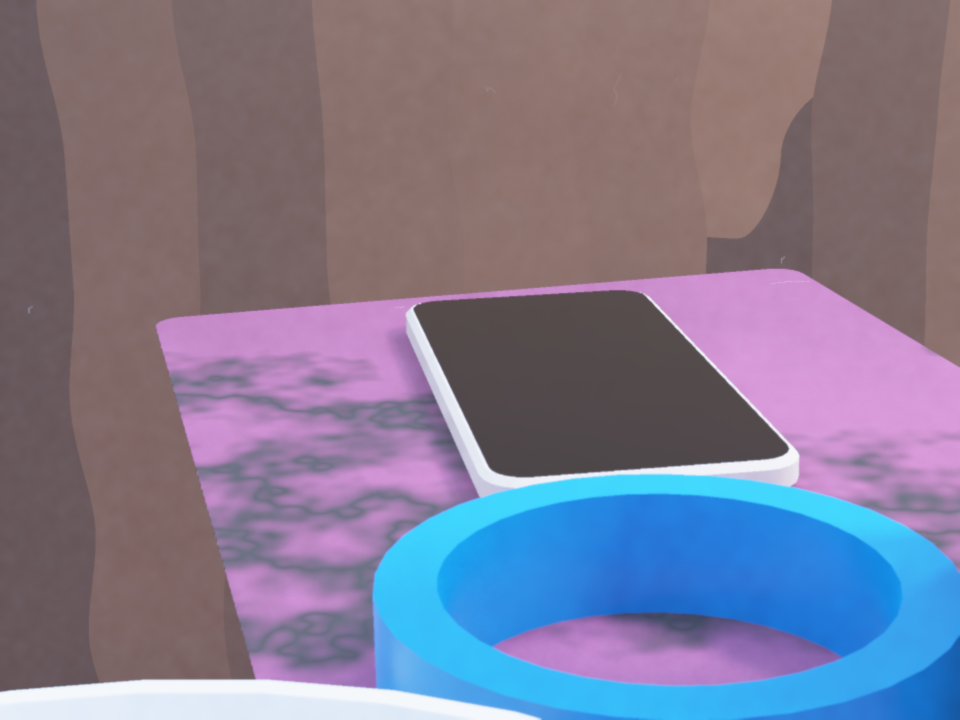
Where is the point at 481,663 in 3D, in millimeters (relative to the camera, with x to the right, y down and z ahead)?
(0, 45, 275)

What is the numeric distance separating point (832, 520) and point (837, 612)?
0.016 meters

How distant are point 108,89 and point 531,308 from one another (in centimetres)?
19.8

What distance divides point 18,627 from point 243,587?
1.149 feet

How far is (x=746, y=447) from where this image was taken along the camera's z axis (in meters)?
0.408

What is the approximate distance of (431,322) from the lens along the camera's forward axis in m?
0.507

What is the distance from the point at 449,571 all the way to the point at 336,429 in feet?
0.452

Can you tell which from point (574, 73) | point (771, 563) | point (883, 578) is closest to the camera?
point (883, 578)

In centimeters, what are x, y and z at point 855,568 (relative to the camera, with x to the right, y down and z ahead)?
(6.5, 3.6, 32.0)

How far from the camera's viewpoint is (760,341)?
1.684 ft

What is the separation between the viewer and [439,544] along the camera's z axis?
319 millimetres

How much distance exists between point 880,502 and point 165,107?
1.089 feet

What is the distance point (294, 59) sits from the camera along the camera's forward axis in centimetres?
64.2

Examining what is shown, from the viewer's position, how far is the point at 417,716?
0.207 metres

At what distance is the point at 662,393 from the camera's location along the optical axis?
1.460 ft

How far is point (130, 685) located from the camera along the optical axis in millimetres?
214

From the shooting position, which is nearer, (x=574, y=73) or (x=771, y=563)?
(x=771, y=563)

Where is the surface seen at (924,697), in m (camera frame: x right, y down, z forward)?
(0.066, 0.050, 0.273)

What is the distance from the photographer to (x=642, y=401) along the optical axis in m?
0.440

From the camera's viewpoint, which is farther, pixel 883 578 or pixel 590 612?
pixel 590 612

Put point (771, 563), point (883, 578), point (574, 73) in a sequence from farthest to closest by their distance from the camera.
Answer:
point (574, 73) → point (771, 563) → point (883, 578)

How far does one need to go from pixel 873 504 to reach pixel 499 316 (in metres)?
0.146

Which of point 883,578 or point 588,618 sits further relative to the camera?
point 588,618
